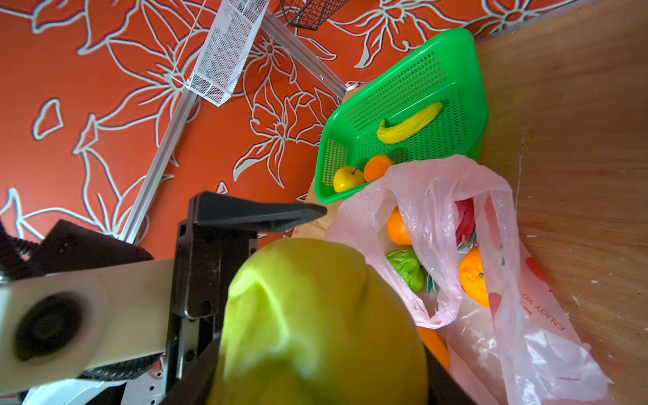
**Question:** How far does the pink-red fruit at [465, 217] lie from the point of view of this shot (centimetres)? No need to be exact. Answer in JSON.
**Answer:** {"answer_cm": 32}

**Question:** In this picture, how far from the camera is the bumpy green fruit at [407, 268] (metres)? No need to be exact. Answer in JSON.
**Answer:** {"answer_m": 0.36}

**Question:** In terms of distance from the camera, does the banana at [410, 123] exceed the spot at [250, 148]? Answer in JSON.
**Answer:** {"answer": false}

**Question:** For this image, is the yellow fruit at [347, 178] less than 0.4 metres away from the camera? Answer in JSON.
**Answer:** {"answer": false}

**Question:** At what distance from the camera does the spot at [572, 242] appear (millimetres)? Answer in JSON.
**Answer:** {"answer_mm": 275}

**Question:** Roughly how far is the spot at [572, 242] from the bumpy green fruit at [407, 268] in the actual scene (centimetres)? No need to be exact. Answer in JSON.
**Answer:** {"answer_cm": 19}

